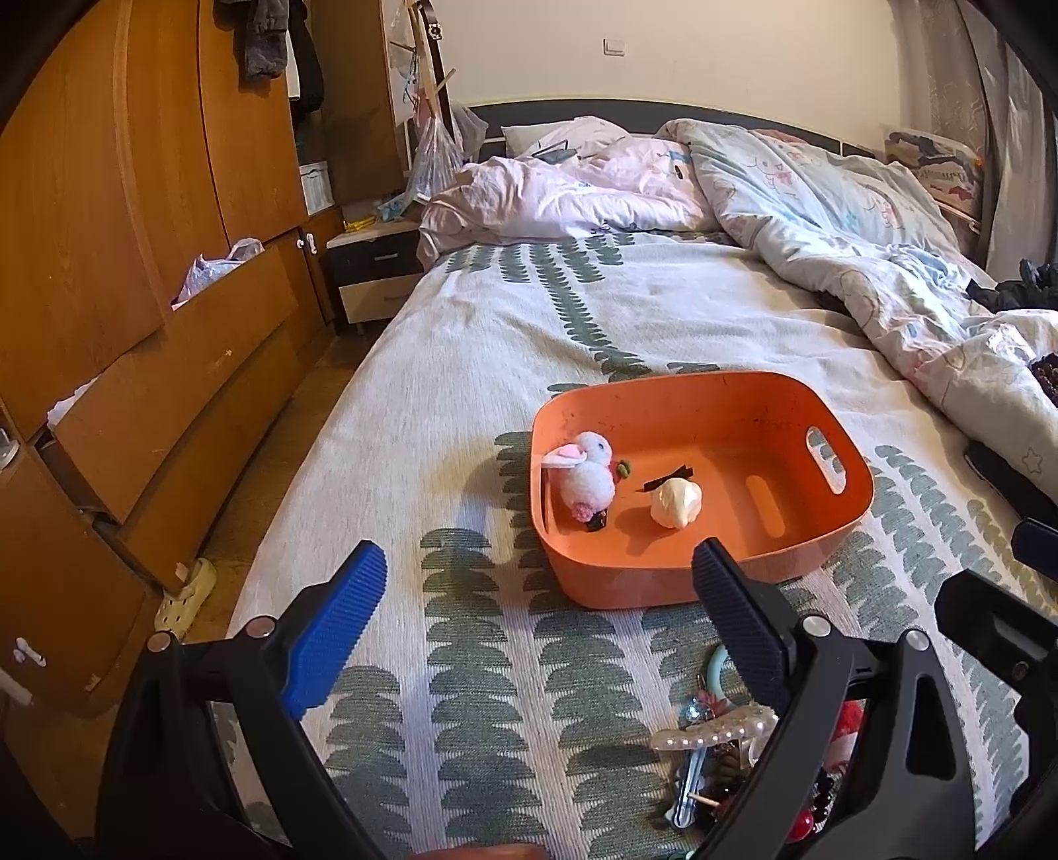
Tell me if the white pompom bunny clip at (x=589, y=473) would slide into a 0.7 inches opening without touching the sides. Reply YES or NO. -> NO
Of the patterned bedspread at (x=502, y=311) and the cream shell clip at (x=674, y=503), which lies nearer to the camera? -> The cream shell clip
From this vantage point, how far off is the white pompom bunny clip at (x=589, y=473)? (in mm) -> Approx. 256 millimetres
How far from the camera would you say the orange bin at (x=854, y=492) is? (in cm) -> Approx. 18.8 centimetres
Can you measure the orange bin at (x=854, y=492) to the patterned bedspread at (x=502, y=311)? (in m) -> Approx. 0.457 metres
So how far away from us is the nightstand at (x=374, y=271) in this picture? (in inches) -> Approx. 54.5 inches
